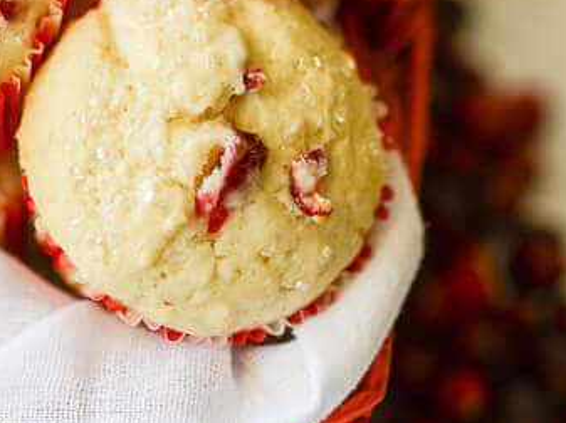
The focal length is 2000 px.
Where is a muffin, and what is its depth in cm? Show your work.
Pixel: (200, 155)
Edge pixels: (99, 4), (304, 306)
Size in the image = sqrt((304 - 99)^2 + (306 - 4)^2) = 365 px
Actual size ≈ 6.2 cm
Distance from the camera = focal length * actual size / size in the image = 2000 * 6.2 / 365 = 34.0 cm
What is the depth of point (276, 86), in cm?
34.4
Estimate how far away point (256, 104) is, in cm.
34.1
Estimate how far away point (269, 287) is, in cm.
33.9
